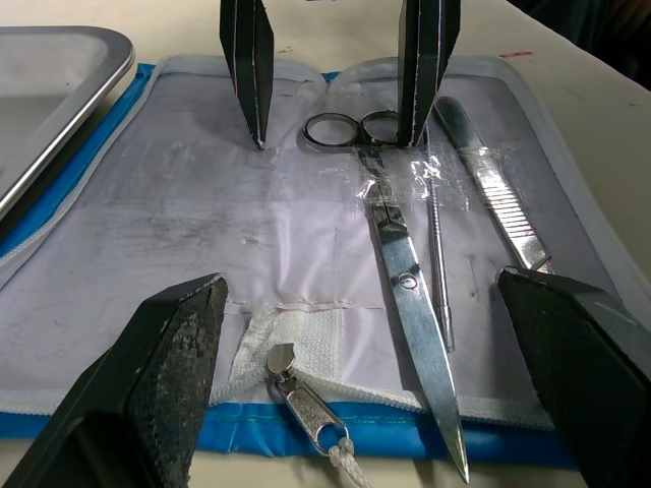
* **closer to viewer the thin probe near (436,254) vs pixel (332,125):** thin probe near (436,254)
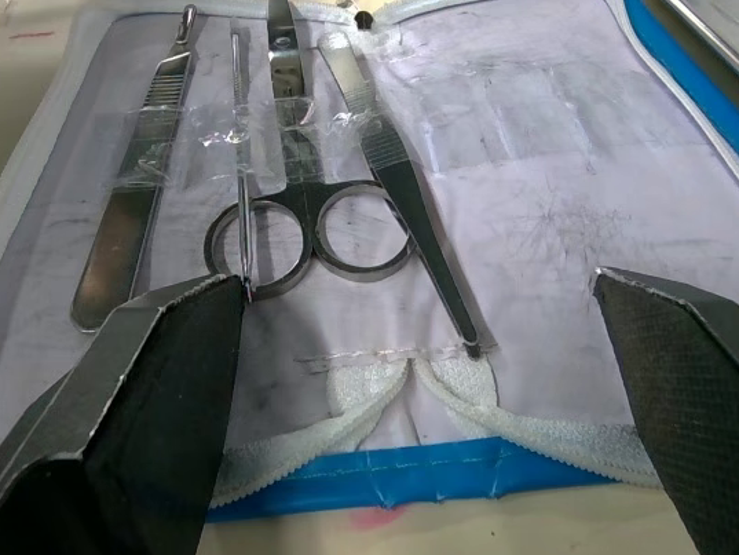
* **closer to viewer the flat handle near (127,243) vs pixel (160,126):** flat handle near (127,243)
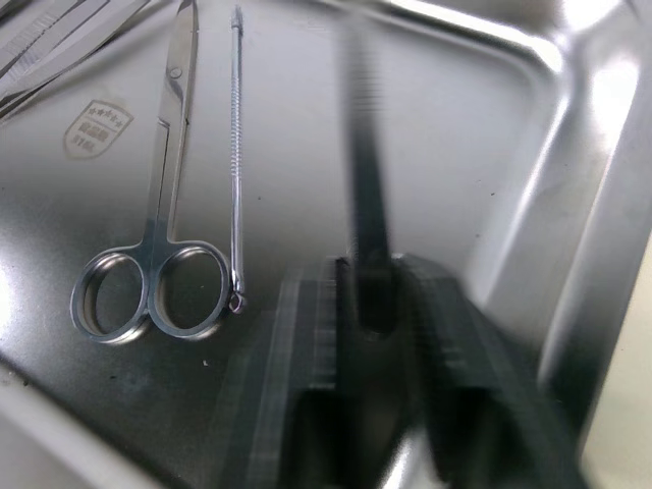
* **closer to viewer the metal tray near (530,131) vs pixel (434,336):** pixel (434,336)
